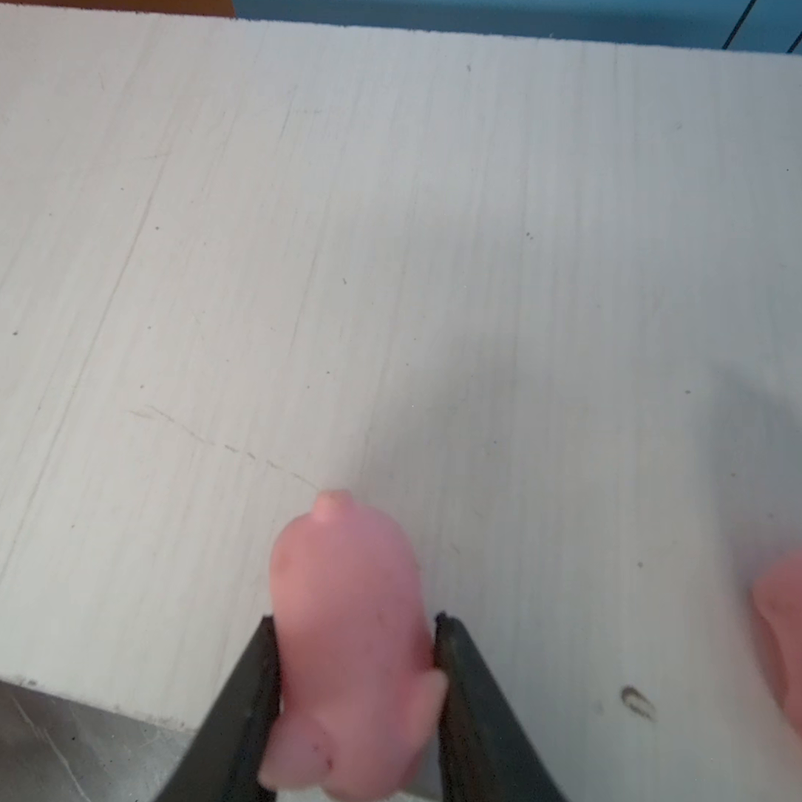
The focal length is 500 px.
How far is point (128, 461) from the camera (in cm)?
12.3
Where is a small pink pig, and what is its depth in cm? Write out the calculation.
Location: (341, 568)
Edge pixels: (277, 644), (431, 652)
Span in pixels = √((431 - 277)² + (652 - 644)²) = 154 px
Physical span ≈ 2.6 cm
Distance from the camera = focal length · physical span / span in pixels = 500 · 2.6 / 154 = 8.4 cm
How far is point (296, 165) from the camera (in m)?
0.154
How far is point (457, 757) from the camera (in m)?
0.075
